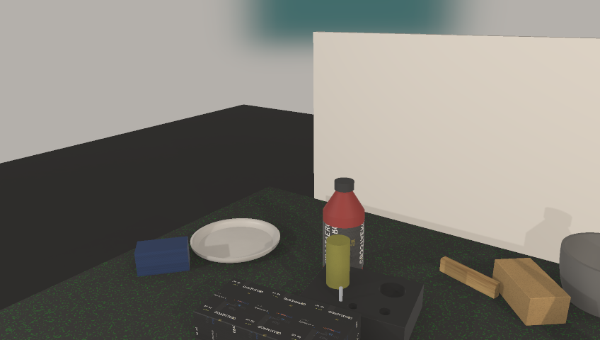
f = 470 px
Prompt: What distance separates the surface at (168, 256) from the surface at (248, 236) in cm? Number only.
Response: 16.7

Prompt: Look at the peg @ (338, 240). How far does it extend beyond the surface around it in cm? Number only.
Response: 6.7

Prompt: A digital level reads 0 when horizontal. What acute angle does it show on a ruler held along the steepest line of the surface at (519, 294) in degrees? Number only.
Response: 89

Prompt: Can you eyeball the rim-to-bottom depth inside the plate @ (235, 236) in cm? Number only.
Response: 1.2

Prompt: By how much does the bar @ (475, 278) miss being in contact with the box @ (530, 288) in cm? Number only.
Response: 0.4

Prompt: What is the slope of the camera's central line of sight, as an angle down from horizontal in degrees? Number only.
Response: 19

